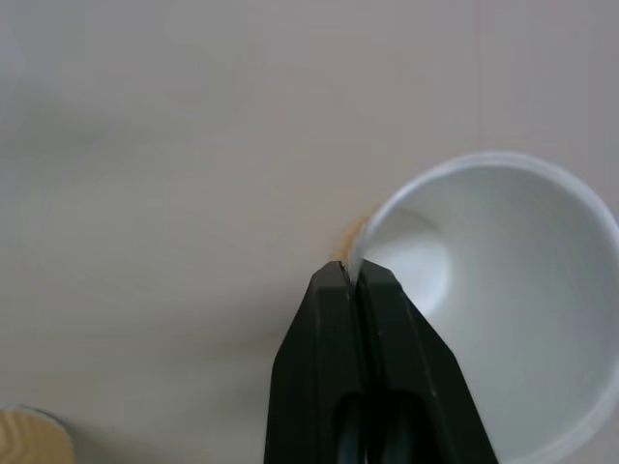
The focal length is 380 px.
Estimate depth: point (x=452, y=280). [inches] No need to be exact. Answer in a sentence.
Point (x=452, y=280) has a depth from the camera of 5 inches.
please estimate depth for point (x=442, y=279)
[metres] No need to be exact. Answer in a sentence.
From where the picture was taken, point (x=442, y=279) is about 0.14 metres away.
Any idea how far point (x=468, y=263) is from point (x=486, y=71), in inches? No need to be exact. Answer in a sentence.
The actual distance between point (x=468, y=263) and point (x=486, y=71) is close to 6 inches.
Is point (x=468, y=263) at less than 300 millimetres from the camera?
Yes.
